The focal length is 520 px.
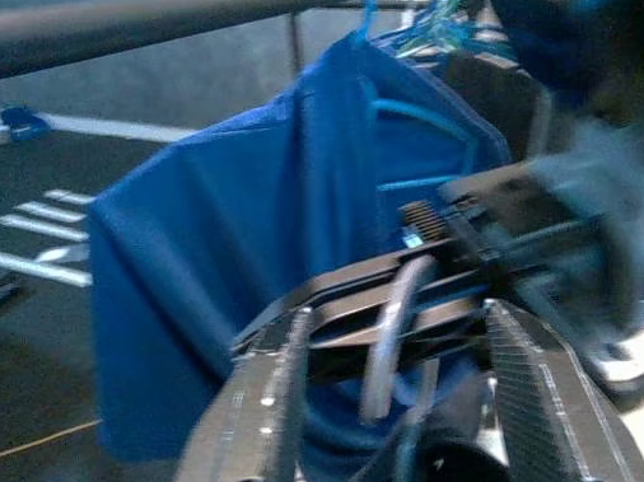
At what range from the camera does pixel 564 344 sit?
87mm

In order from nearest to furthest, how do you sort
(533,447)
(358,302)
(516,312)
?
(533,447) < (516,312) < (358,302)

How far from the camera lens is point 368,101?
38.8cm

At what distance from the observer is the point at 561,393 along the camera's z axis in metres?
0.077

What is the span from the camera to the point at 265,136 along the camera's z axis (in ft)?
1.205

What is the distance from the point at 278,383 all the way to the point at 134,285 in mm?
307

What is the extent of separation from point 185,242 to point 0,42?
22.0 cm

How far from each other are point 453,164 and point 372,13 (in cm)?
14.9

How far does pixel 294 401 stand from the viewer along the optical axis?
81mm

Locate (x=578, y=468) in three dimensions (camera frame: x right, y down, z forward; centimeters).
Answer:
(3.4, 3.1, 6.6)

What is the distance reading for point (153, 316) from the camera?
375 mm

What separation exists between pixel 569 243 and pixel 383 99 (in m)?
0.287

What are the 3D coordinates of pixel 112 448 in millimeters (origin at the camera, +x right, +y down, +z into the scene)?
(-159, 159, 403)

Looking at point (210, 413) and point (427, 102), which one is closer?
point (210, 413)

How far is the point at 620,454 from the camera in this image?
67 mm

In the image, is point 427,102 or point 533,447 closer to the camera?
point 533,447

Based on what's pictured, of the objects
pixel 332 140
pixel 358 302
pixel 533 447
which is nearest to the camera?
pixel 533 447

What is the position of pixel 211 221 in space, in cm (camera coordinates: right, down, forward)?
(-7.7, -1.3, 36.9)

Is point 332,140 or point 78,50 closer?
point 78,50

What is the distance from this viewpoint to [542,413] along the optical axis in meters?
0.076

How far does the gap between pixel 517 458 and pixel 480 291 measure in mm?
62

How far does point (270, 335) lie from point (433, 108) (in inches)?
14.39

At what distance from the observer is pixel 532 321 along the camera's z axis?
97mm
